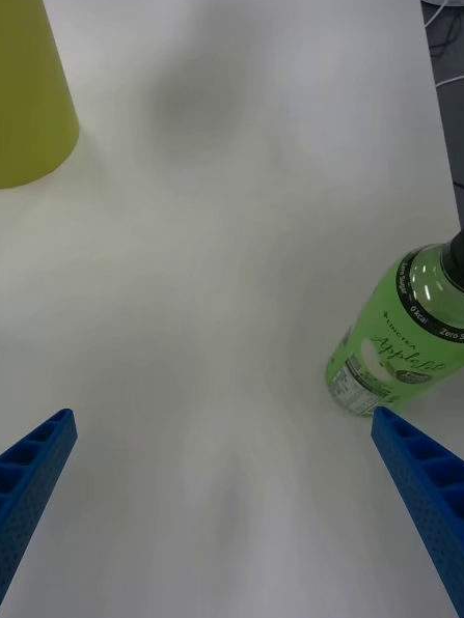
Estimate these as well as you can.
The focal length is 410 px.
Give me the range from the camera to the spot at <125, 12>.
approx. 60.3 cm
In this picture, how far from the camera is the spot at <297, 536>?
approx. 29.9 cm
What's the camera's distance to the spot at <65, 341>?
approx. 36.3 cm
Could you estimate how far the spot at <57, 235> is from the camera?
approx. 41.6 cm
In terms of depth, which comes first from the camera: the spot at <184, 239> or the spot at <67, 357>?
the spot at <67, 357>
